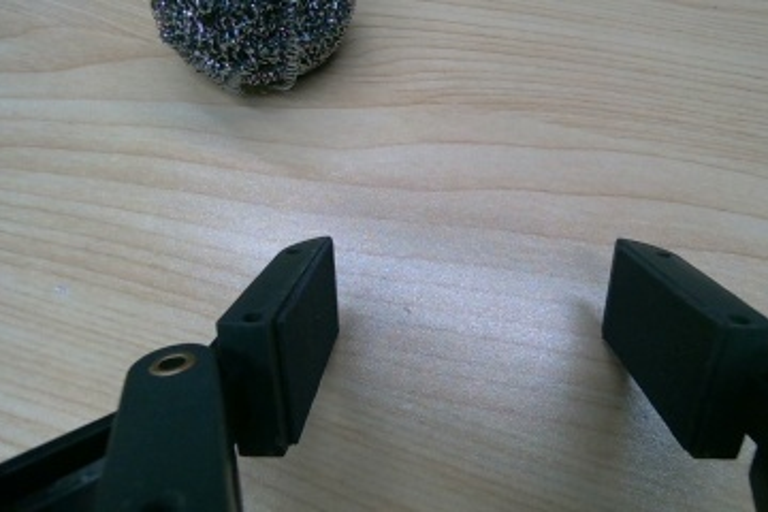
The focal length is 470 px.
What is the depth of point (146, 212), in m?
0.123
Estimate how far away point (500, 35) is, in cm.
15.8
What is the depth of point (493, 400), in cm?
10.2
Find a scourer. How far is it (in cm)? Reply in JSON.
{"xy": [252, 37], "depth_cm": 12.1}
